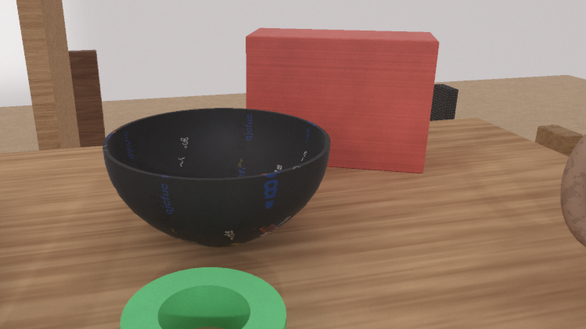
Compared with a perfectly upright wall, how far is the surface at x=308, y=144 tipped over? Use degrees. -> About 11 deg.
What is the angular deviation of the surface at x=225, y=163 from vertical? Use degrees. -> About 38 deg.
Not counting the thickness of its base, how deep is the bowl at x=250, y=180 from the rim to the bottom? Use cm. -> About 5 centimetres.
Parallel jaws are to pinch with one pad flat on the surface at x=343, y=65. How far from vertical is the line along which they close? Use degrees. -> About 90 deg.
